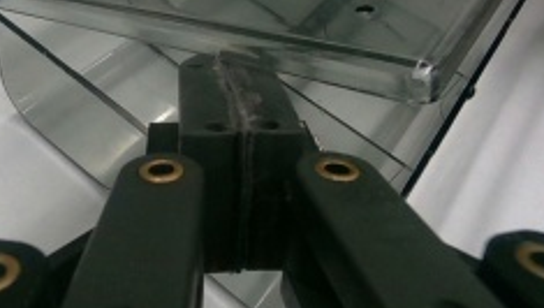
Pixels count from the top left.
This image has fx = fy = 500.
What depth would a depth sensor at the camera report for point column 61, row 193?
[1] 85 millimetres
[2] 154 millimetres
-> 2
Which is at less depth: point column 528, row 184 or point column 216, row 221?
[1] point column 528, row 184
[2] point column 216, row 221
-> 2
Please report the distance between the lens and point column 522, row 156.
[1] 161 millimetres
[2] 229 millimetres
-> 2
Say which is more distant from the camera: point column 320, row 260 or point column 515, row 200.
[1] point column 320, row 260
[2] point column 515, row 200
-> 2
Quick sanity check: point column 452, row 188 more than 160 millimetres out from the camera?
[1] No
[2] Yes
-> 2
